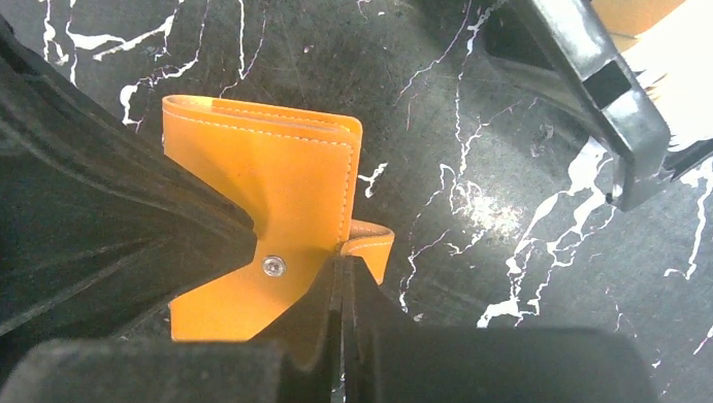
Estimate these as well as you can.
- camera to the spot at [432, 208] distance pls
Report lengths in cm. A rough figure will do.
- 18 cm.
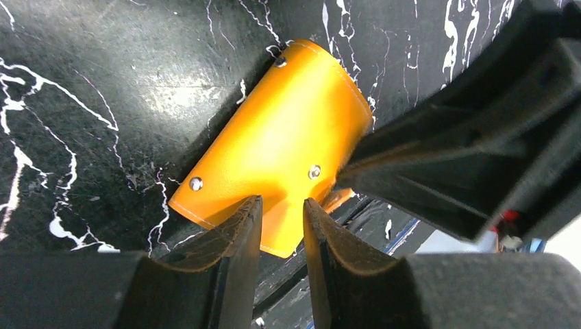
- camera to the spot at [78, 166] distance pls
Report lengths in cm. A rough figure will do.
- 12 cm.
